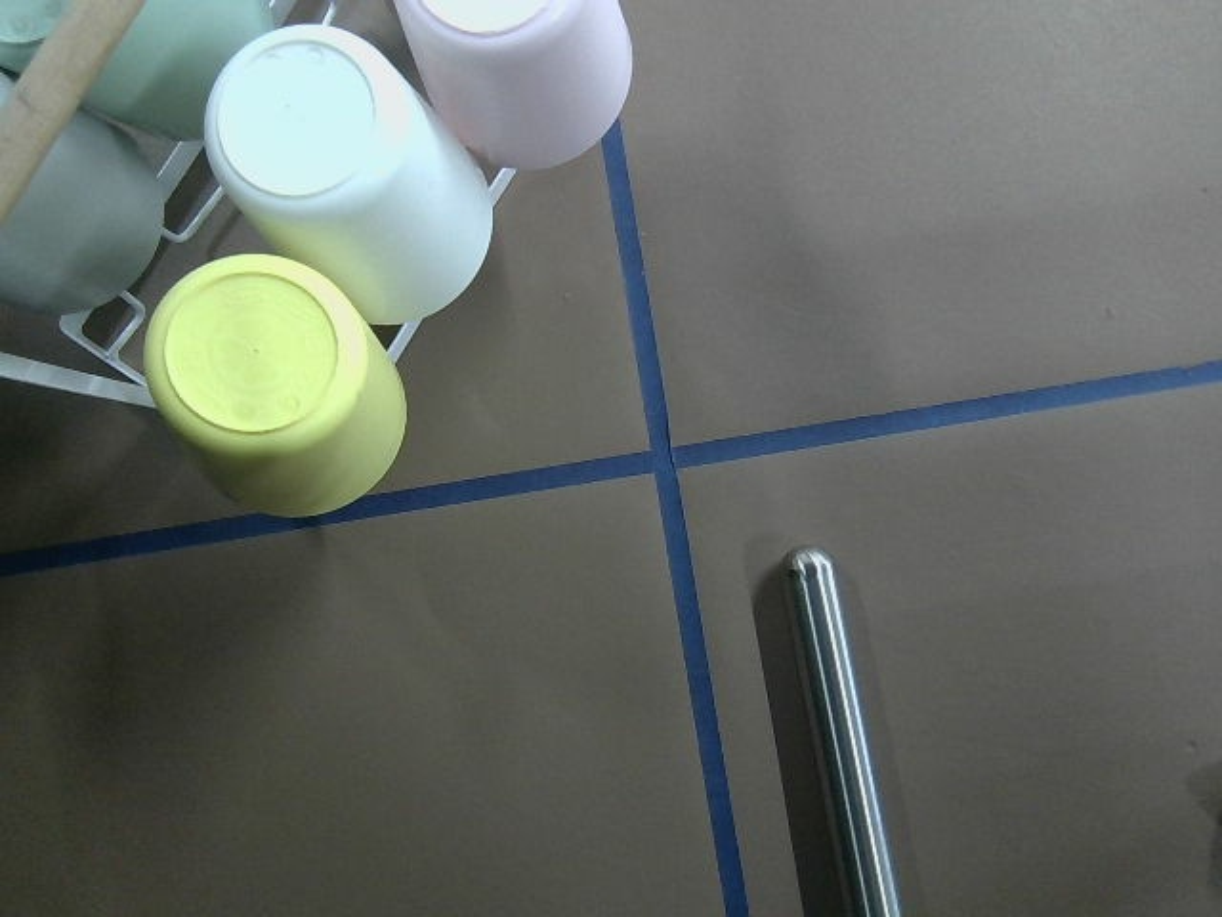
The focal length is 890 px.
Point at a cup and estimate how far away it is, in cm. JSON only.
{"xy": [527, 77], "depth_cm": 26.5}
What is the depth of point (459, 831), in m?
0.381
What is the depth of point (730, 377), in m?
0.392
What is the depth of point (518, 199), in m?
0.397
